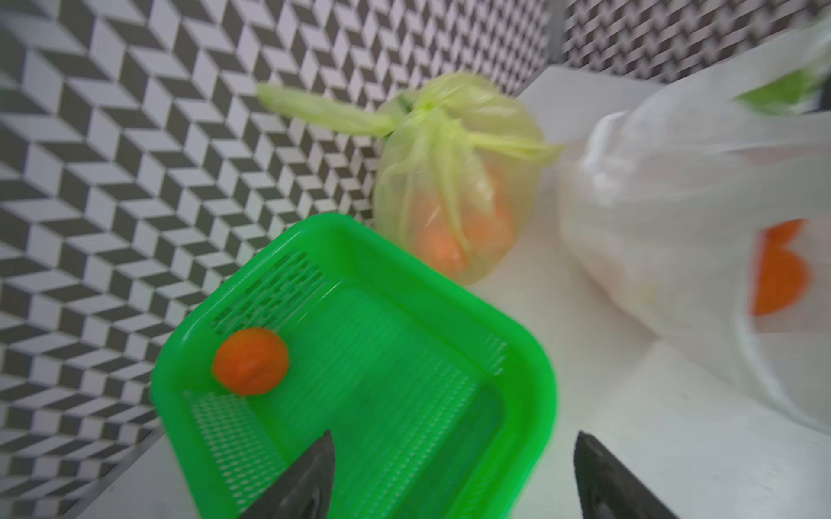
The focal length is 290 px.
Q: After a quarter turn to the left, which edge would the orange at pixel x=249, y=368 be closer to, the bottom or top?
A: Bottom.
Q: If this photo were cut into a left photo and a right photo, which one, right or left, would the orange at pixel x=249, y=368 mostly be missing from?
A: Right.
